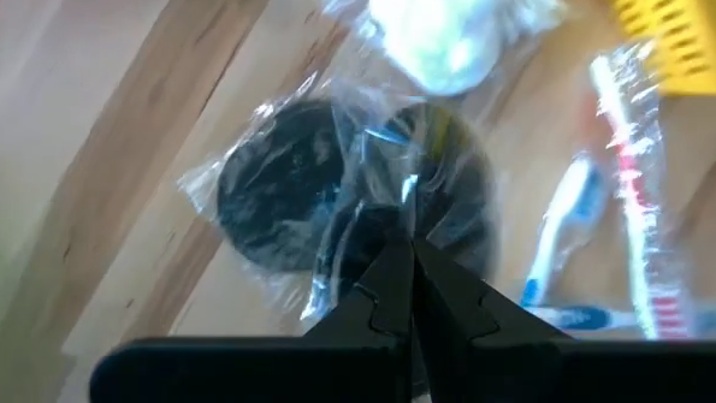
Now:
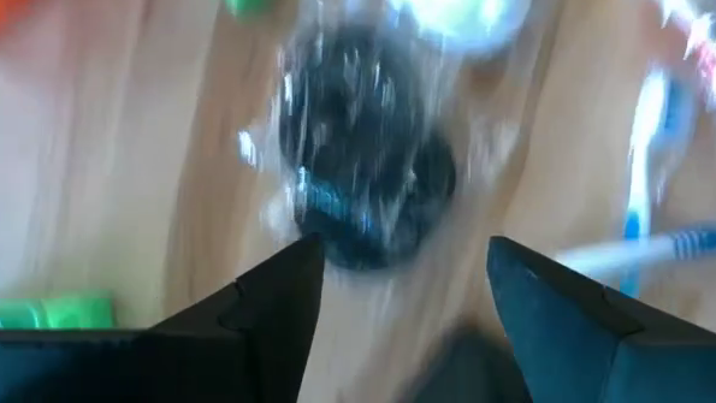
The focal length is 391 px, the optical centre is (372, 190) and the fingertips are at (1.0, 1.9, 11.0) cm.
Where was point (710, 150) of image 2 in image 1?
[609, 243]
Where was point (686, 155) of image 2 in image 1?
[589, 243]
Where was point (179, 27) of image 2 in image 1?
out of view
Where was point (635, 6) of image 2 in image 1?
[579, 95]
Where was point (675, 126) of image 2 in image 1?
[587, 214]
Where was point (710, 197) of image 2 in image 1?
[600, 284]
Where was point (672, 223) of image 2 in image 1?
[564, 298]
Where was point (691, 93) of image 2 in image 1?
[605, 186]
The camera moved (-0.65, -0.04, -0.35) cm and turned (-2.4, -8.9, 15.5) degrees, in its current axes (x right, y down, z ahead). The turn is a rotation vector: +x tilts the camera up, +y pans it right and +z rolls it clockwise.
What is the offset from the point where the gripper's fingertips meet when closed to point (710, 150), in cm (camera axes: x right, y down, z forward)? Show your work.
In image 1: (609, 243)
Lens distortion: small
Without the rotation = (609, 243) rotated by (2.4, 8.9, -15.5) degrees = (705, 150)
Shift in x = 705 - 710 = -5 px, too small to triangulate
Depth by eye ≈ 19.6 cm
Right of the camera ≈ 17.2 cm
Down from the camera ≈ -2.0 cm
Offset = (right, down, depth) - fingertips = (17.2, -2.0, 19.6) - (1.0, 1.9, 11.0) = (16.2, -3.9, 8.6) cm
If I closed now, would that point be between the fingertips? no
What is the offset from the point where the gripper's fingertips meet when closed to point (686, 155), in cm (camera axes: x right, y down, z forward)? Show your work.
In image 1: (589, 243)
Lens distortion: small
Without the rotation = (589, 243) rotated by (2.4, 8.9, -15.5) degrees = (681, 156)
Shift in x = 681 - 686 = -5 px, too small to triangulate
Depth by eye ≈ 19.9 cm
Right of the camera ≈ 16.2 cm
Down from the camera ≈ -1.8 cm
Offset = (right, down, depth) - fingertips = (16.2, -1.8, 19.9) - (1.0, 1.9, 11.0) = (15.2, -3.7, 8.9) cm
If I closed now, would that point be between the fingertips? no
